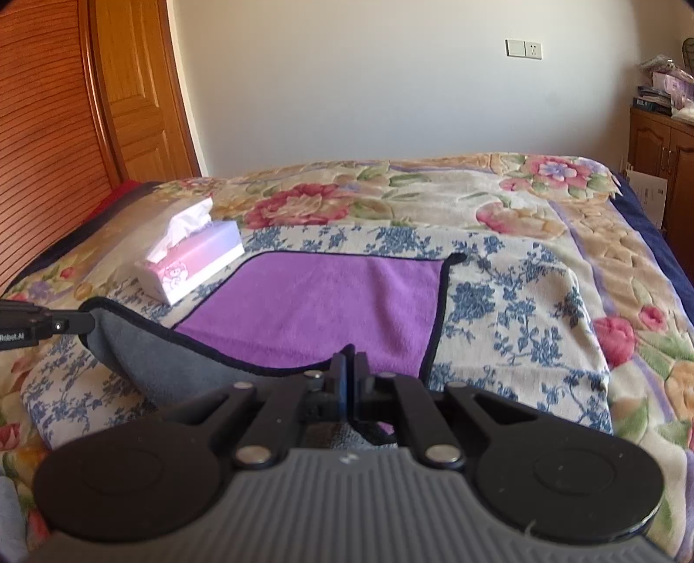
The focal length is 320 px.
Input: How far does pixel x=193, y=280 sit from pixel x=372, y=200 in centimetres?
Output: The distance is about 36.6 cm.
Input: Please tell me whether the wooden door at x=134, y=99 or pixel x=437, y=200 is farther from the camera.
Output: Farther: the wooden door at x=134, y=99
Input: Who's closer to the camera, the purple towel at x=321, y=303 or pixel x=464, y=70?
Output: The purple towel at x=321, y=303 is the nearer one.
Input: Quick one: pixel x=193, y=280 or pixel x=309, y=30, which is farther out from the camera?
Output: Pixel x=309, y=30 is deeper.
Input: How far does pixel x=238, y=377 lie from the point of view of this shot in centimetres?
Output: It's 15.9 cm away.
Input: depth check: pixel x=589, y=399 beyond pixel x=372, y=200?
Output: No.
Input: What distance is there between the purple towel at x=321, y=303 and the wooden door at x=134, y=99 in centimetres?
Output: That's roughly 163.3 cm.
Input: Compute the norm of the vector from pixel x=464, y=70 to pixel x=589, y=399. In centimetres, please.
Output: My estimate is 136.3 cm.
